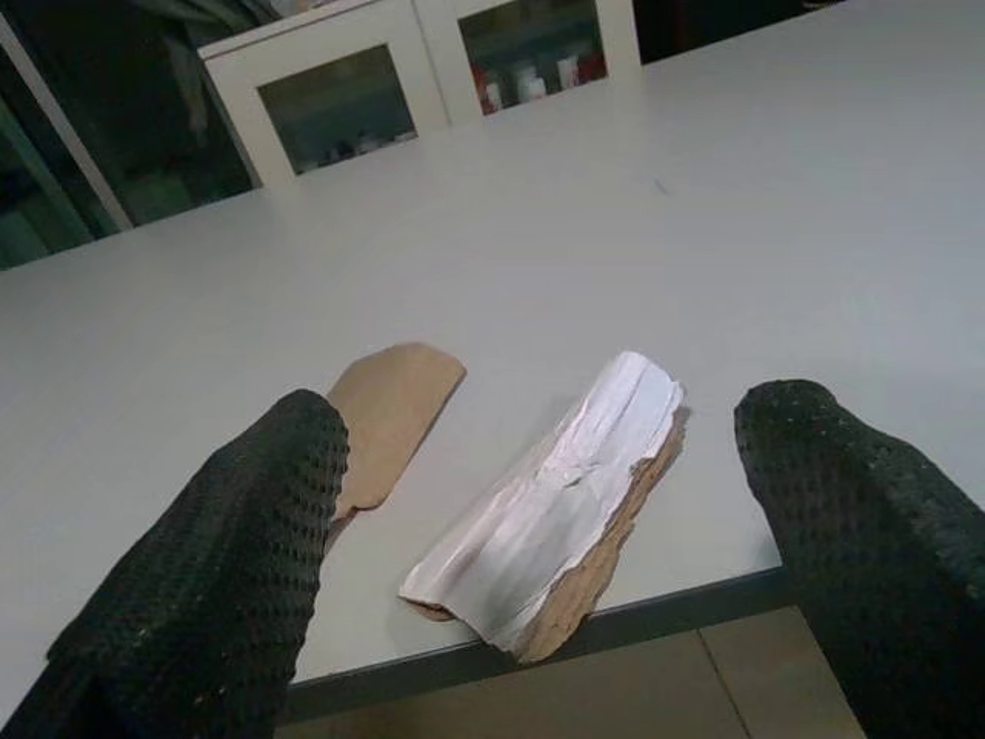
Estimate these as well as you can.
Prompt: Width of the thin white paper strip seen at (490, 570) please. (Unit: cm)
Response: 3.1 centimetres wide.

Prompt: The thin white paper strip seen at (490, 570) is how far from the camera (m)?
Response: Looks like 0.155 metres.

